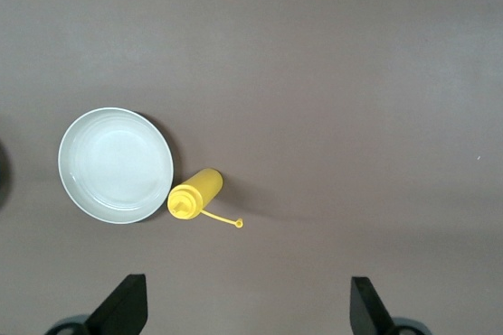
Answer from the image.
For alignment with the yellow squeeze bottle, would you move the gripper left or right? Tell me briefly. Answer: Left, I think.
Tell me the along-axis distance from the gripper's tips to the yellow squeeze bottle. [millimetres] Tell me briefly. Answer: Still 288 mm.
